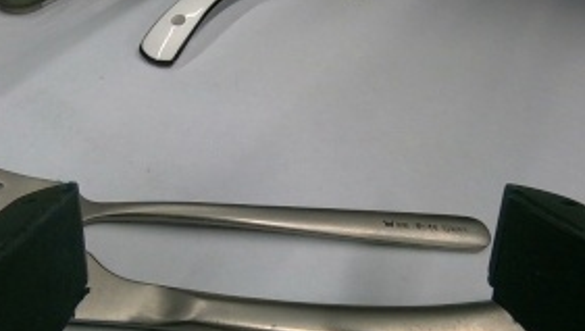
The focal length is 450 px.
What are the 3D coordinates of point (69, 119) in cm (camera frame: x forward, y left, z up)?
(15.6, 8.1, 1.7)

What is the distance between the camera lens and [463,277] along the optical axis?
0.149 metres

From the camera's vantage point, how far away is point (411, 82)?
8.34 inches

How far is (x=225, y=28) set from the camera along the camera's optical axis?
210 mm

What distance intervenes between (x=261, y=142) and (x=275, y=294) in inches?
2.36

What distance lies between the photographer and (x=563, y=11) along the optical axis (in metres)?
0.287

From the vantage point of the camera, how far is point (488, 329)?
0.135 meters

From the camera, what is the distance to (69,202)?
0.254ft

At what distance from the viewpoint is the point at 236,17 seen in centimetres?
21.7

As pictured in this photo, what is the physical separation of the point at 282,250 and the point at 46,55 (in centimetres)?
12.5

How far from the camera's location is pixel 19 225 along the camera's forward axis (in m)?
0.067

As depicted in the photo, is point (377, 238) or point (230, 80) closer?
point (377, 238)

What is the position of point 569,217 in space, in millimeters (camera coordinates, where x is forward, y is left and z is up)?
(73, -42, -8)

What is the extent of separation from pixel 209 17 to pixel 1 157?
0.372 feet

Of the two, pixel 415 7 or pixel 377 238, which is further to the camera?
pixel 415 7

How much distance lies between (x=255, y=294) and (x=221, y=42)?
0.394 ft

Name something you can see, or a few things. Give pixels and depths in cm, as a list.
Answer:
- knife (307, 319): 12.4 cm

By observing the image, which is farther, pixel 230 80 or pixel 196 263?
pixel 230 80
